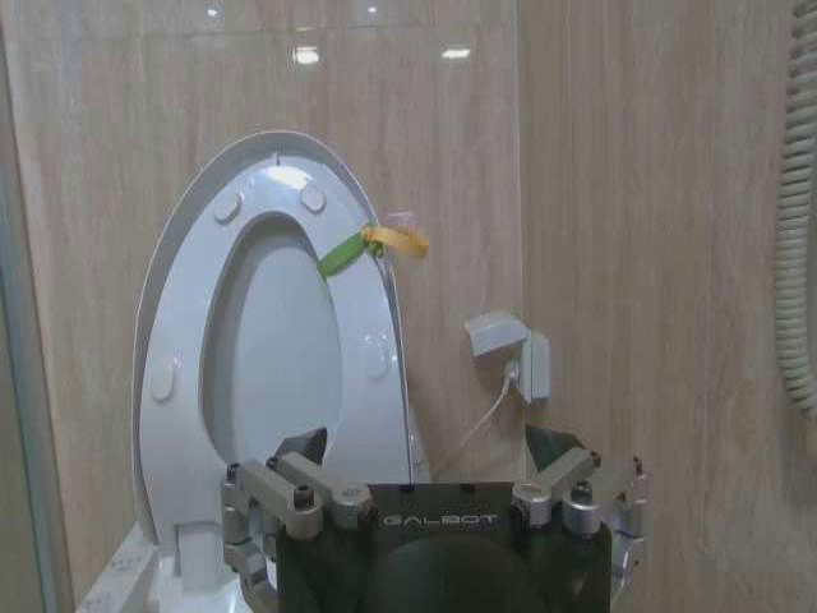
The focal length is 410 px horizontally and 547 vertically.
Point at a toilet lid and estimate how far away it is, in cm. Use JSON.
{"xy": [257, 351], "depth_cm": 63.3}
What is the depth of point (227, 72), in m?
0.851
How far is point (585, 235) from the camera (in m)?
0.646
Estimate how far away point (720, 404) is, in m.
0.398
